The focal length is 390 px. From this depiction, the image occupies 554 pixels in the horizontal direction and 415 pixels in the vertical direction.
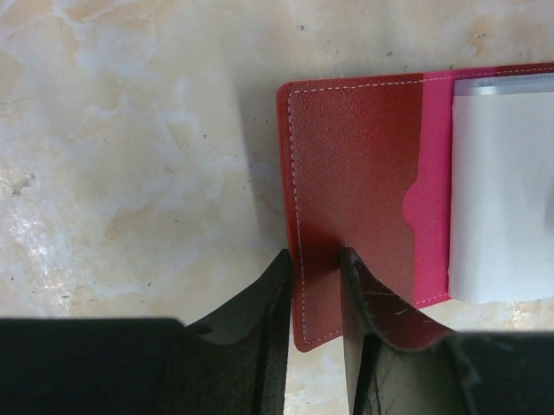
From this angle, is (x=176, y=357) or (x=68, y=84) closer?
(x=176, y=357)

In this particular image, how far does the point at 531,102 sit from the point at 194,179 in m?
0.132

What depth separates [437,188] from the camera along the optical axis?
0.510ft

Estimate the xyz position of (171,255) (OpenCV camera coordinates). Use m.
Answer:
(-0.039, 0.018, 0.147)

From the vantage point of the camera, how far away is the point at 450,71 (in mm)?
143

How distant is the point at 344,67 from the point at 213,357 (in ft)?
0.408

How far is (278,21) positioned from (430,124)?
2.71 inches

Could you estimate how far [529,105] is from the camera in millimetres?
139

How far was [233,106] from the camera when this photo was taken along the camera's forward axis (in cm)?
13.8

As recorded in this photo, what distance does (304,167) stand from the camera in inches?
5.30

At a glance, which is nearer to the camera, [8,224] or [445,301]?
[8,224]

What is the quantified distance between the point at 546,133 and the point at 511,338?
0.479 feet

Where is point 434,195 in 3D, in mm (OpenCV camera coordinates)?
(66, -5, 156)

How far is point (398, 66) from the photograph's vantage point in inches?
5.75

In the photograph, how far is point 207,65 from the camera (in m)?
0.134

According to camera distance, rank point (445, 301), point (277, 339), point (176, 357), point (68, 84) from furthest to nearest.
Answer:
point (445, 301) > point (68, 84) > point (277, 339) > point (176, 357)

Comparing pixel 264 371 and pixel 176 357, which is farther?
pixel 264 371

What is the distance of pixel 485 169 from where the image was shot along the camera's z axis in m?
0.146

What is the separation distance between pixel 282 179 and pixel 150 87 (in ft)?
0.181

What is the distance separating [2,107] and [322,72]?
4.07 inches

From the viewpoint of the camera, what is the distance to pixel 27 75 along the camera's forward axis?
12.5 cm

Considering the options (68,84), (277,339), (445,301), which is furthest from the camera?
(445,301)

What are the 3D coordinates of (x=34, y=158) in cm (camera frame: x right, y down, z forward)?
(-7.7, -1.6, 13.1)
